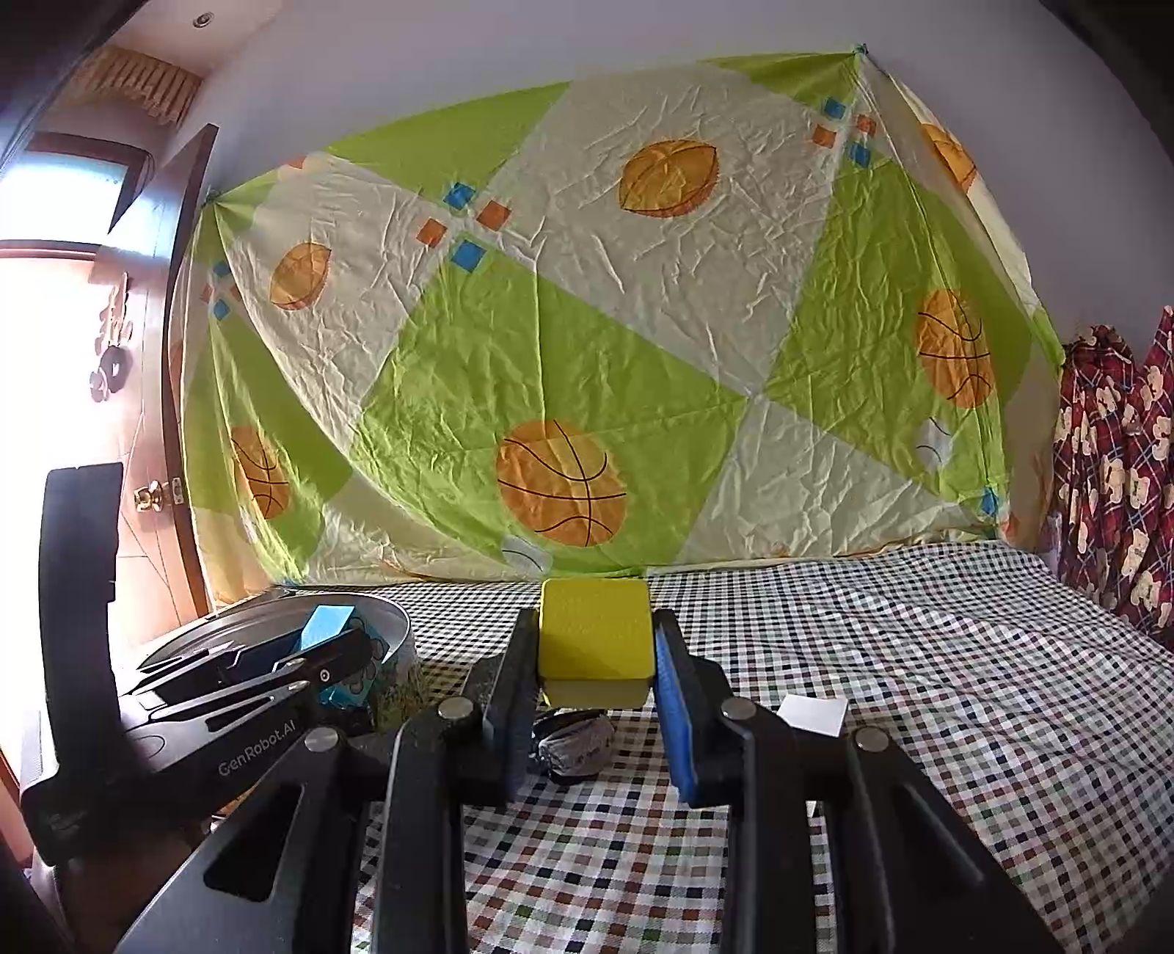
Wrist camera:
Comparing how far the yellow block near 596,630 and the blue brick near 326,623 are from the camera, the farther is the blue brick.
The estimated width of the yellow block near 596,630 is 2.7 cm.
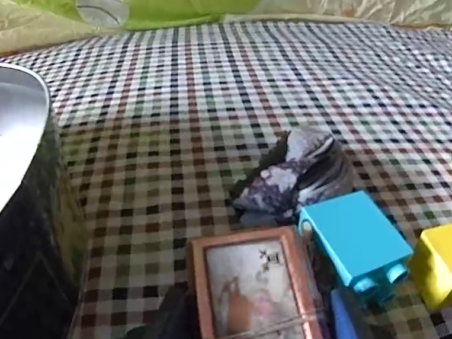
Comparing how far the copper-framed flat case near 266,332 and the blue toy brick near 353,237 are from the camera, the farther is the blue toy brick.
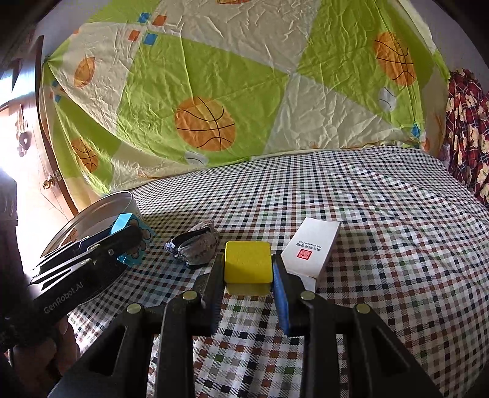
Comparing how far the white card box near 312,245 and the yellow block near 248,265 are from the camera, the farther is the white card box.
